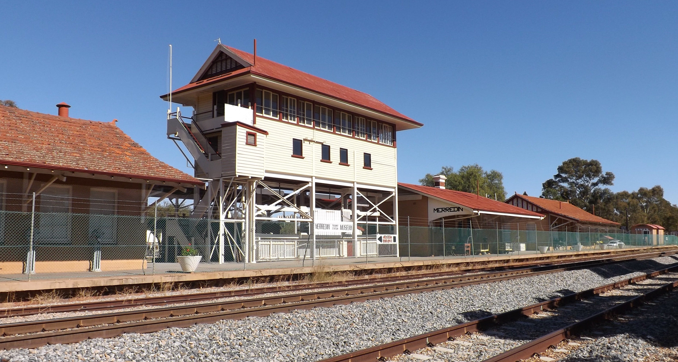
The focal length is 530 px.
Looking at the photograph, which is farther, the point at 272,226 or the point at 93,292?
the point at 272,226

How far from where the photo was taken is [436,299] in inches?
512

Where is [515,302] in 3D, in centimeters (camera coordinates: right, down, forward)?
(449, 310, 1347)

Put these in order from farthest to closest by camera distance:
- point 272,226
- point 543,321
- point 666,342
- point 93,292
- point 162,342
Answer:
1. point 272,226
2. point 93,292
3. point 543,321
4. point 666,342
5. point 162,342

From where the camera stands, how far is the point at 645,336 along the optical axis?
9285mm

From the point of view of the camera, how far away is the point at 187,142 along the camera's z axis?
24.8 m

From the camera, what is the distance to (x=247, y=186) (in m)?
23.6

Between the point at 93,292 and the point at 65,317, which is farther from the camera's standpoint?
the point at 93,292

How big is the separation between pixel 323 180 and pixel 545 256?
18.0 meters

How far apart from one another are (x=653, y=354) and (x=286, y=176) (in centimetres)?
1899

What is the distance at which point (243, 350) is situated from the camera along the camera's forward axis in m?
7.55

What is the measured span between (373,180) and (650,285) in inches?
593

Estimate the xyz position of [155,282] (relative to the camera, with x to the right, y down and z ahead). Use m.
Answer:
(-5.26, 2.90, 14.96)

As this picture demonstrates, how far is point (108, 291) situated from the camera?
14.4 metres

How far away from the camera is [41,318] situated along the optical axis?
10.1 metres

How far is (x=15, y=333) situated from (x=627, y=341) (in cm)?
1001

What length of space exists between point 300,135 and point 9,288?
15986 millimetres

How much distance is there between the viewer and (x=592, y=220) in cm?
5915

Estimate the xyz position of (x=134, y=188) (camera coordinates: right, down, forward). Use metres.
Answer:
(-7.48, 0.27, 19.10)

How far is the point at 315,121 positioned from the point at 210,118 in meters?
5.37

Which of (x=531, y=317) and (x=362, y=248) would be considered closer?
(x=531, y=317)

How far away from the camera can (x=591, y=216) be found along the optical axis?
63366mm

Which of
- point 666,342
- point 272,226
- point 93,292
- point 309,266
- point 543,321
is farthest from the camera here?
point 272,226
